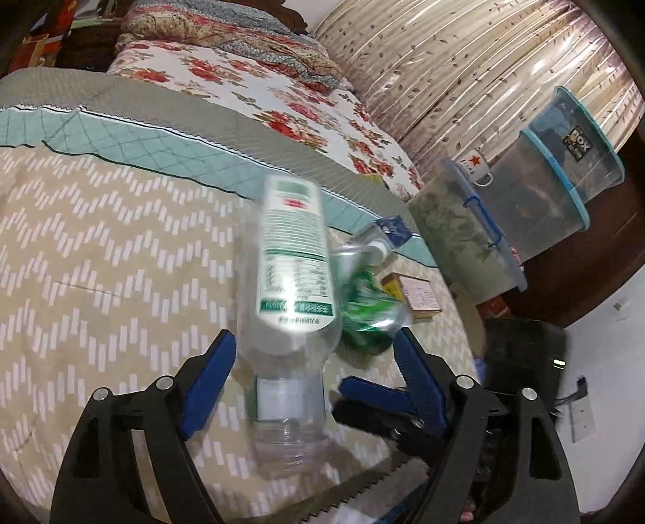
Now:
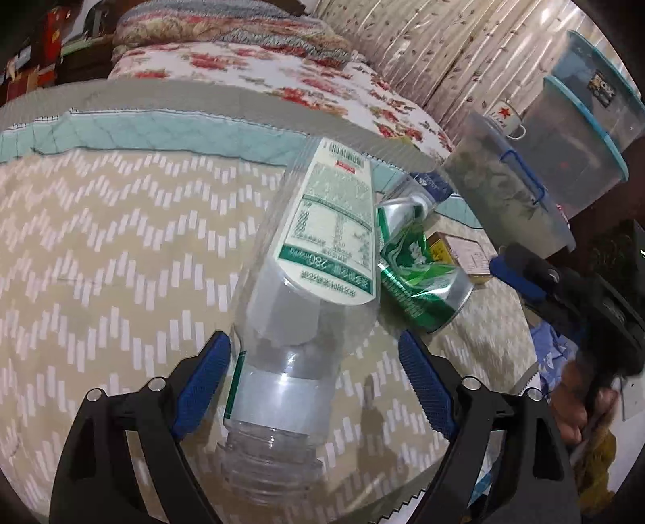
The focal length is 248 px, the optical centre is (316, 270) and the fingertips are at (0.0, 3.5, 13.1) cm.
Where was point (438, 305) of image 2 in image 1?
[381, 335]
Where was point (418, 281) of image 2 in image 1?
[366, 315]
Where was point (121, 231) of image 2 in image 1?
[137, 250]
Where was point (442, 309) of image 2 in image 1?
[384, 338]
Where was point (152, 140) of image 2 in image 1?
[159, 162]
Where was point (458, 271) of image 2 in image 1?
[401, 307]
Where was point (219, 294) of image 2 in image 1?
[220, 314]
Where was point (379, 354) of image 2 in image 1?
[337, 370]
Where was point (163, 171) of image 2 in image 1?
[171, 197]
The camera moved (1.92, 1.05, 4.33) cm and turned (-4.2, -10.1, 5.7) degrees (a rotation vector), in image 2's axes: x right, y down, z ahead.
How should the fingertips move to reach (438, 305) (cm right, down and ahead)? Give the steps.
Same point in image 1: (381, 335)
Lens distortion: small
Without the rotation = (381, 335) rotated by (4.2, 10.1, -5.7) degrees = (435, 310)
Shift in y = 310 - 305 = 5 px, too small to triangulate
Depth ~ 14.4 cm
Right of the camera ~ 7.9 cm
Down from the camera ~ 2.2 cm
From the fingertips = (right, down, depth) - fingertips = (7.9, 2.2, 14.4) - (0.0, 3.5, 13.1) = (7.9, -1.3, 1.3) cm
Would the fingertips close on that exact spot? no
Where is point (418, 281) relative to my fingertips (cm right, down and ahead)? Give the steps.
Same point in image 1: (366, 315)
Lens distortion: too large to triangulate
Depth ~ 15.2 cm
Right of the camera ~ 6.7 cm
Down from the camera ~ 0.7 cm
From the fingertips = (right, down, depth) - fingertips = (6.7, 0.7, 15.2) - (0.0, 3.5, 13.1) = (6.7, -2.8, 2.1) cm
Would the fingertips close on that exact spot? no
